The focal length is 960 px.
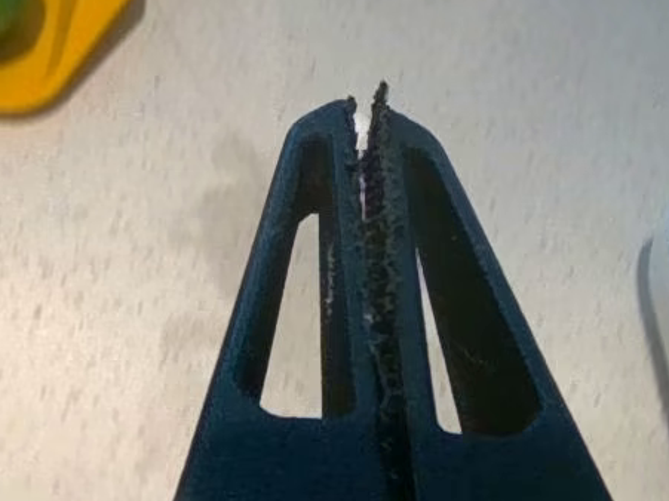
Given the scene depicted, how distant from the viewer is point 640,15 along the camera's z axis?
0.502 meters

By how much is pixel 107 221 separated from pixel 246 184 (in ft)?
0.202

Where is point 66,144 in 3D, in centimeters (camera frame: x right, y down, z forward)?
(-11.7, -4.6, 40.8)

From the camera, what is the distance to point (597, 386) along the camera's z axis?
15.45 inches

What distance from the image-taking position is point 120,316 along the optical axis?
14.69 inches

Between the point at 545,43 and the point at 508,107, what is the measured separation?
0.158 feet

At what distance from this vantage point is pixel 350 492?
87 millimetres

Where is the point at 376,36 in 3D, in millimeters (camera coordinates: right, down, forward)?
(19, -105, 465)

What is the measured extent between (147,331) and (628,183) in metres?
0.227

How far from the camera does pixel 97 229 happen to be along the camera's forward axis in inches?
15.38

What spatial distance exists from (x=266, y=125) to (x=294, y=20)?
0.067 metres

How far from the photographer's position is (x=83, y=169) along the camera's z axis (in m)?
0.403

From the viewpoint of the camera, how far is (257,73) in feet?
1.451

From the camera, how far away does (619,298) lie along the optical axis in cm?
41.4

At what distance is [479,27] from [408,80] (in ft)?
0.179

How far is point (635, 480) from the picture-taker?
1.229 ft

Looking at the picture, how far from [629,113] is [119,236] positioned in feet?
0.816

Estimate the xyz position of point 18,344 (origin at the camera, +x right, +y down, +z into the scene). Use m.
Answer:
(-0.121, 0.036, 0.361)
